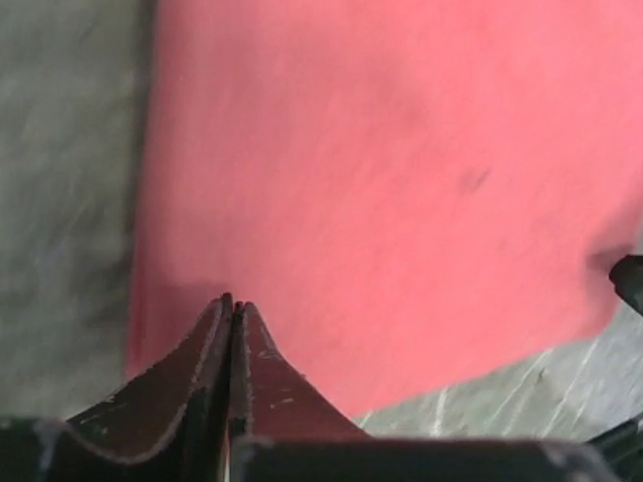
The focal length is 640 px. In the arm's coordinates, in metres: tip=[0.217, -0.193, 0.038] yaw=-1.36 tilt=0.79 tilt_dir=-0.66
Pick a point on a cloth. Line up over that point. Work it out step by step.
Cloth: at (428, 46)
Where the gripper would land: (179, 276)
Gap right in the picture ≈ 0.084 m
Gap up in the picture ≈ 0.054 m
Picture right, in the arm's axes = (cos(yaw), sin(yaw)) = (cos(-1.36), sin(-1.36)) = (0.209, -0.978)
Picture up, in the arm's axes = (-sin(yaw), cos(yaw)) = (0.978, 0.209)
Move = gap right · picture right + gap up · picture up = 0.084 · (0.209, -0.978) + 0.054 · (0.978, 0.209) = (0.070, -0.071) m
Goal = tip + move = (0.217, -0.193) + (0.070, -0.071) = (0.287, -0.264) m
Length of the move = √(0.070² + (-0.071)²) = 0.100 m
Lined up to begin with (within 0.02 m)? 0.100 ≥ 0.02, so no
